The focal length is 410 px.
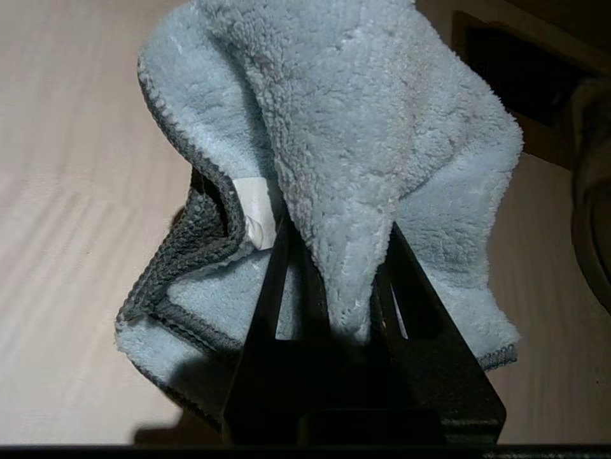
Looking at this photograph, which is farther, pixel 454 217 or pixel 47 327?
pixel 47 327

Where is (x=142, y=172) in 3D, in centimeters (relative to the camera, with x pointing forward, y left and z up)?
(24.1, 9.6, 3.3)

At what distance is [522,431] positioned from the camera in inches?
10.27

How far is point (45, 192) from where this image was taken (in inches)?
8.67

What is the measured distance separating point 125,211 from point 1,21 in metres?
0.141

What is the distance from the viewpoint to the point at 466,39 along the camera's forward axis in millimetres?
374

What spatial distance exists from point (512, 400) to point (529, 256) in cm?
11.0

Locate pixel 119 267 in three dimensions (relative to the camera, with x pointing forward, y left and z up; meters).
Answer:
(0.219, 0.100, -0.020)

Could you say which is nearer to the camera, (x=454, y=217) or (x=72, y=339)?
(x=454, y=217)

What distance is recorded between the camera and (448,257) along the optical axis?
0.446 ft

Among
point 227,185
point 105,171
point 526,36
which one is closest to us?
point 227,185

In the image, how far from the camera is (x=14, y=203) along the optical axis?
0.700 ft

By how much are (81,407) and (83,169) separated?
126 millimetres

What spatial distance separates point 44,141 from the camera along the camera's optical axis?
229mm

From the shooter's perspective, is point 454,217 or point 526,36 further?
point 526,36

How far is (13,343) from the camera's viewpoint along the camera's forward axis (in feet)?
0.632

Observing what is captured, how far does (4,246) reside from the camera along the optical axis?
20.5 centimetres

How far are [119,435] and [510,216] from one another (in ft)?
0.990

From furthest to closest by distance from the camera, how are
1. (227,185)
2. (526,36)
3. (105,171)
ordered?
(526,36)
(105,171)
(227,185)

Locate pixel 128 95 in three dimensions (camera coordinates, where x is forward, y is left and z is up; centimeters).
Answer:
(25.4, 11.0, 8.3)

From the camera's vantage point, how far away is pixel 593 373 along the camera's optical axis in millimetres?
297

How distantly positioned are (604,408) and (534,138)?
0.220 meters

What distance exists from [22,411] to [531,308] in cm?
31.7
